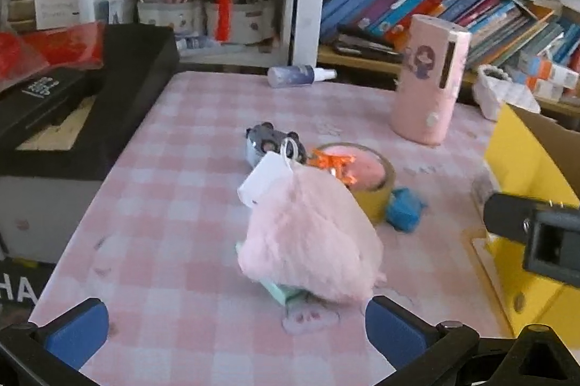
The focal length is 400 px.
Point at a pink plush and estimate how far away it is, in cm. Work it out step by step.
Position in the image: (310, 237)
Opposite edges: (305, 289), (336, 178)
Size in the image = √((336 − 305)² + (289 − 178)²) = 115 px
True size ≈ 7.2 cm
Distance from the camera = focal length × true size / size in the image = 400 × 7.2 / 115 = 25.0 cm
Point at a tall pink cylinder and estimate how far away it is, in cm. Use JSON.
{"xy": [437, 51], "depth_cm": 41.8}
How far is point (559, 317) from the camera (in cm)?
22.4
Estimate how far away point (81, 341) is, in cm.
10.9
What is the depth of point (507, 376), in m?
0.06
